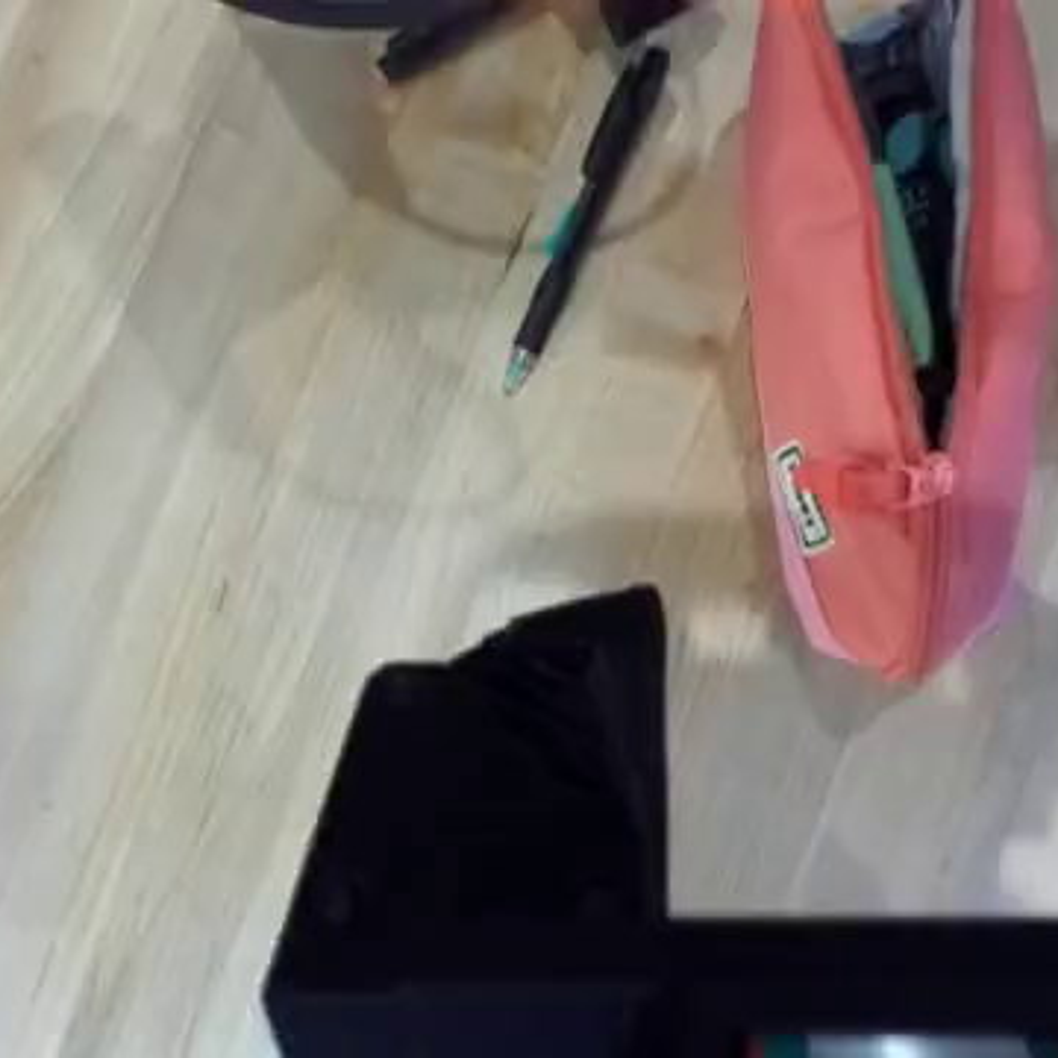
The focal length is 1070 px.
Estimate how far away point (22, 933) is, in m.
0.401
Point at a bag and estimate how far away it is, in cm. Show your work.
Location: (894, 498)
Edges: (753, 340), (1047, 340)
Apparent span = 1047 - 753 = 294 px
Actual span ~ 9.2 cm
Distance = focal length * actual span / apparent span = 1070 * 9.2 / 294 = 33.5 cm
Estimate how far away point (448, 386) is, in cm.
41.0
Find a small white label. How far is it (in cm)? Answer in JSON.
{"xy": [803, 504], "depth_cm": 35.1}
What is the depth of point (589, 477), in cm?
40.3
